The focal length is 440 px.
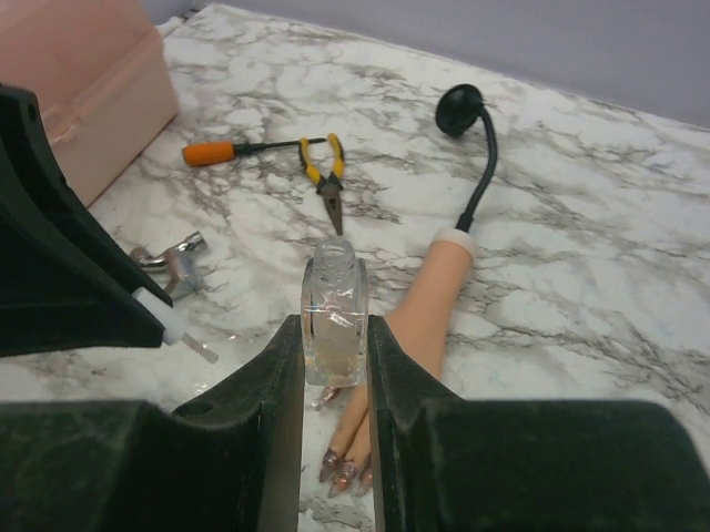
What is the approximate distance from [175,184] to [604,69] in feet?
1.970

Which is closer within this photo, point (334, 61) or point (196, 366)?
point (196, 366)

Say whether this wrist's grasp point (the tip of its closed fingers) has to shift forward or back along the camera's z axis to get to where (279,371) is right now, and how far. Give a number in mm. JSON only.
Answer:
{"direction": "back", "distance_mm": 53}

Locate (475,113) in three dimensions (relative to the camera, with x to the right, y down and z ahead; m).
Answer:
(0.146, -0.192, 0.539)

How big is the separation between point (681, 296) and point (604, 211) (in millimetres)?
124

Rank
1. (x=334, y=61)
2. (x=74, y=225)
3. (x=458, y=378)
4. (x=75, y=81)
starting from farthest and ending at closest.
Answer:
(x=334, y=61) → (x=75, y=81) → (x=458, y=378) → (x=74, y=225)

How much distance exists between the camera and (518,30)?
61.2 centimetres

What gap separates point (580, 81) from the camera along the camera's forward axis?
2.036 feet

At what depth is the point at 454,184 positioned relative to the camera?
53.9cm

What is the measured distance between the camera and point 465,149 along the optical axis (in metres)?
0.573

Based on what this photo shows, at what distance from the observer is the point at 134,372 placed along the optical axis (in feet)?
1.389

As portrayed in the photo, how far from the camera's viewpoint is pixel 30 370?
429 mm

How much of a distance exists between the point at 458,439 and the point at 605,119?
684 mm

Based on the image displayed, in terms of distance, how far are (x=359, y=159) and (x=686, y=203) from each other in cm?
39.6

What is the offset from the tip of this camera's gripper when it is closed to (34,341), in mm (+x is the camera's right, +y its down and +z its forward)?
(-137, 13, 42)

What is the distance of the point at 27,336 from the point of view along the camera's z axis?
189mm

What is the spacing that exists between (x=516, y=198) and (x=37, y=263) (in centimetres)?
48.0

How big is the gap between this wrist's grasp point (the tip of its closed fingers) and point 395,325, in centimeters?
25.7

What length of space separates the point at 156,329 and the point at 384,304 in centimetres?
27.1

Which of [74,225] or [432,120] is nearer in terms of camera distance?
[74,225]

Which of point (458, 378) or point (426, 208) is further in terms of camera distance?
point (426, 208)

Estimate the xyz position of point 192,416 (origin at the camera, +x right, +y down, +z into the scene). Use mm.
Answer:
(-27, 24, 71)

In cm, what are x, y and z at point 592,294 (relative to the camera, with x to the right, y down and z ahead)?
(24.4, 2.7, 44.8)

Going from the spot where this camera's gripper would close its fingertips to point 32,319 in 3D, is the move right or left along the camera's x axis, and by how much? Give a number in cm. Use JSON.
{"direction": "left", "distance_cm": 13.6}

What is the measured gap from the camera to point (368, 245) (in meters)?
0.494

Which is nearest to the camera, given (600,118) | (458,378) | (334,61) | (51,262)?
(51,262)

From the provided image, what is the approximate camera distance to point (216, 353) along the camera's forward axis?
1.413ft
